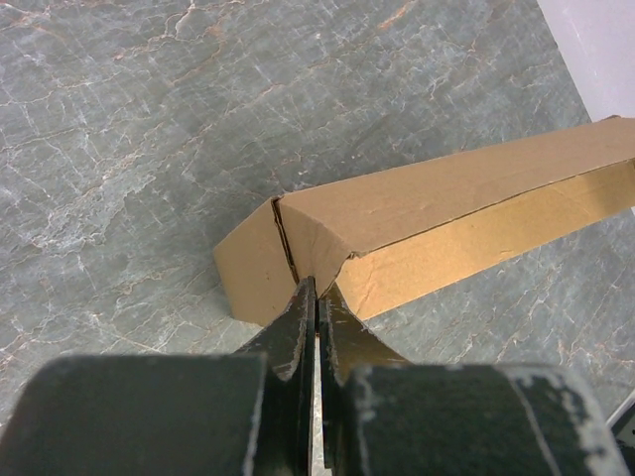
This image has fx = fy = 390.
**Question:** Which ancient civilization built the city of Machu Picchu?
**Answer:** Machu Picchu was built by the Inca civilization.

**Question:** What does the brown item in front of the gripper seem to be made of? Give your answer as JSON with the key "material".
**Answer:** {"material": "cardboard"}

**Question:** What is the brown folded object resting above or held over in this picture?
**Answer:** The brown folded object is over a grey, marble-patterned surface.

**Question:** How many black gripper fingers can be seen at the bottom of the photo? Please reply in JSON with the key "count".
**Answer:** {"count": 2}

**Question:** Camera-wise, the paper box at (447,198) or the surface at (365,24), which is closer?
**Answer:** The paper box at (447,198)

